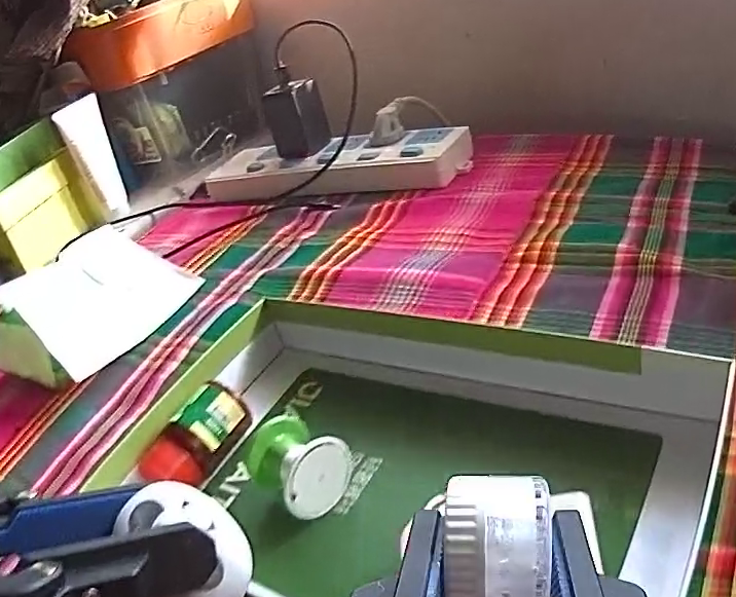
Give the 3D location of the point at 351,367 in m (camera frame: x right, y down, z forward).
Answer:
(-0.009, 0.035, 0.329)

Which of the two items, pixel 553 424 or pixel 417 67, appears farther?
pixel 417 67

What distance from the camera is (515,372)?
27.1 centimetres

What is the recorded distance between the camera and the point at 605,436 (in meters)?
0.24

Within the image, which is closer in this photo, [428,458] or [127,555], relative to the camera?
[127,555]

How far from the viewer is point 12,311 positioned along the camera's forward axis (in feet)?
1.28

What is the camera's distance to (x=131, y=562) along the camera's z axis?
0.14 m

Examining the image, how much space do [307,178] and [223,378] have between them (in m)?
0.27

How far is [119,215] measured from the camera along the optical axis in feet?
2.27

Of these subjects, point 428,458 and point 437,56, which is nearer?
point 428,458

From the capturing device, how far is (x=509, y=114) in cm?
60.6

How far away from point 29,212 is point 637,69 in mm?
630

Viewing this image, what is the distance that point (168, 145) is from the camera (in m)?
0.72

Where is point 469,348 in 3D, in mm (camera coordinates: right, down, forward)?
(45, 22, 280)

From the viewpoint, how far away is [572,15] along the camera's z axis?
0.52m

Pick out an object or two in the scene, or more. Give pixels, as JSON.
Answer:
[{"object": "small clear-and-white ribbed jar", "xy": [497, 548]}]

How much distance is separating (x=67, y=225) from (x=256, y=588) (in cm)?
61.0

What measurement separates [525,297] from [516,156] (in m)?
0.21
